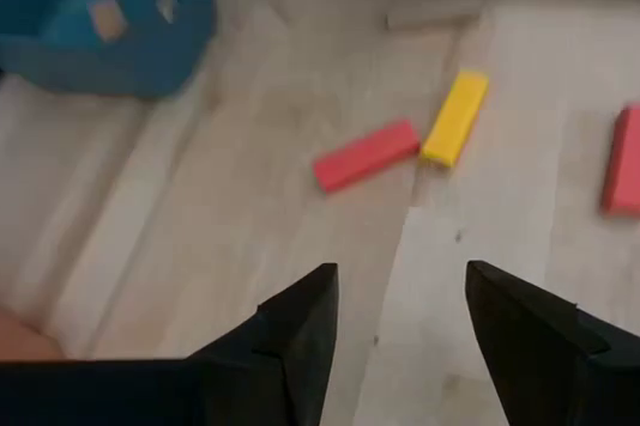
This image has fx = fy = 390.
Question: For this frame, decide whether the end effector is aligned with the red block at pixel [390, 145] to within 20 millimeters. Yes or no?
Answer: yes

Question: Determine the displacement, expressed in the gripper frame, that brings the fingertips to the yellow block at pixel [442, 146]. (in mm) Leave out the unit. Use signs: + is right and down and forward.
Answer: (41, -5, 167)

Question: Distance of the red block at pixel [390, 145] from the lens in mm? Leave out the unit.
Answer: 271

